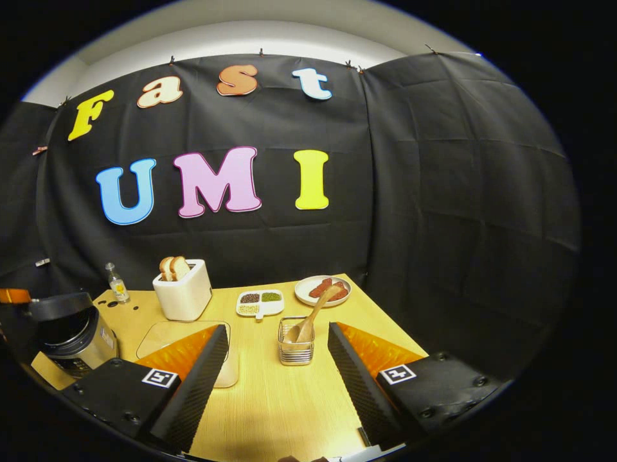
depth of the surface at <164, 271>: 48.2 cm
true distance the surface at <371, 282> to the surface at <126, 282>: 125.8 cm
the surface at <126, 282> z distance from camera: 62.7 cm
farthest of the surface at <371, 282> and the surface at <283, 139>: the surface at <371, 282>
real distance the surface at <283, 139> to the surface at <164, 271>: 76.3 cm
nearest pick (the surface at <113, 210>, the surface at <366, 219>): the surface at <113, 210>
